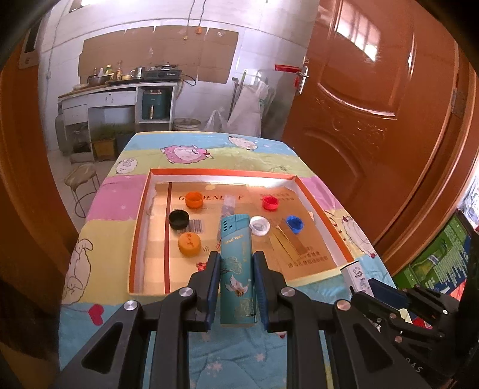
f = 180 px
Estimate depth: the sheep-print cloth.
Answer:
Approximately 5.6 inches
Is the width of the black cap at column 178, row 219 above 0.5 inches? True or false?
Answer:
True
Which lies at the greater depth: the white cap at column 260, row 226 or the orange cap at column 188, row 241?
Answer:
The white cap
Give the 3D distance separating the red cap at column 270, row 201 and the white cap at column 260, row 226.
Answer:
Approximately 2.9 inches
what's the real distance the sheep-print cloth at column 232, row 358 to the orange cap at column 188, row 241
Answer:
Approximately 6.0 inches
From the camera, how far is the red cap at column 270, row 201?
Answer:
Approximately 13.0 inches
